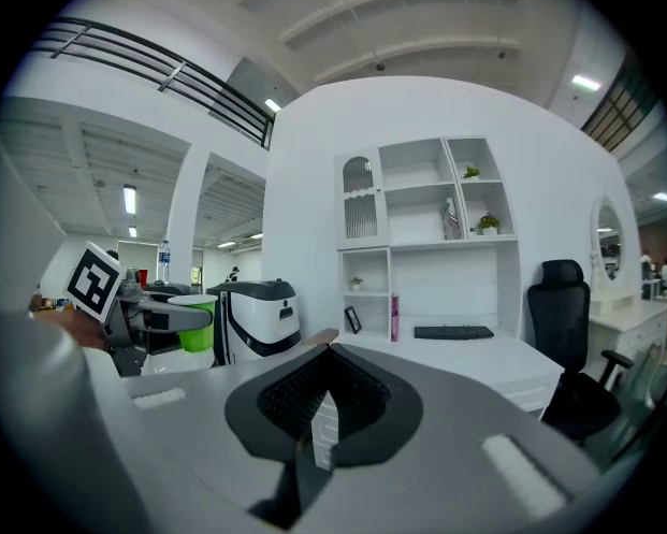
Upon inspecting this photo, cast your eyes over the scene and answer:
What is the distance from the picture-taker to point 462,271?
85.7 centimetres

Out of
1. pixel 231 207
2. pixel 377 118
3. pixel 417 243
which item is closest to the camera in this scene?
pixel 417 243

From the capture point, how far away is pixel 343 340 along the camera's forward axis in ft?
2.75

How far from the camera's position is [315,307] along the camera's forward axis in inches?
53.43

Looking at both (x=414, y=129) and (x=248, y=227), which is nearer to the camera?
(x=414, y=129)

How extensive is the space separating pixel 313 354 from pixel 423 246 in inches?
34.58

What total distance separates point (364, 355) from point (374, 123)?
1.73 m

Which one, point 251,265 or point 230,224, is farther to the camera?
point 251,265

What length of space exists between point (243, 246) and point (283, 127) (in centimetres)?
428.2

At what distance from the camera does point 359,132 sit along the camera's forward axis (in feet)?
3.96

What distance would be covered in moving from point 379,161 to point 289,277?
1206 millimetres

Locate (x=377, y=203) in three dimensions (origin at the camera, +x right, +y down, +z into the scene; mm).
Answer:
(238, -344, 831)

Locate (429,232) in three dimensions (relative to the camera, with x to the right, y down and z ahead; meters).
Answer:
(0.609, -0.220, 0.937)

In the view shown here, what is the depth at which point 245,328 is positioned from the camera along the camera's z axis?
0.92m

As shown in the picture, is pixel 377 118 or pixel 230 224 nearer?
pixel 377 118

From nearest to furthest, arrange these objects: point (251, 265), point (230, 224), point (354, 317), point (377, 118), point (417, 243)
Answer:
point (417, 243), point (354, 317), point (377, 118), point (230, 224), point (251, 265)

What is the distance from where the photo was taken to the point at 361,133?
1.20 metres

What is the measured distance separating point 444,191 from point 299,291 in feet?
4.37

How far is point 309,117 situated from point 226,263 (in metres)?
6.24

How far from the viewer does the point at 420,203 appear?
3.128 ft

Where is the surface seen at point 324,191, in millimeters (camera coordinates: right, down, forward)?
(-76, -667, 1363)

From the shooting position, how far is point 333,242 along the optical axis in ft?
4.28

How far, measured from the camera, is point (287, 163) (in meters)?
1.63
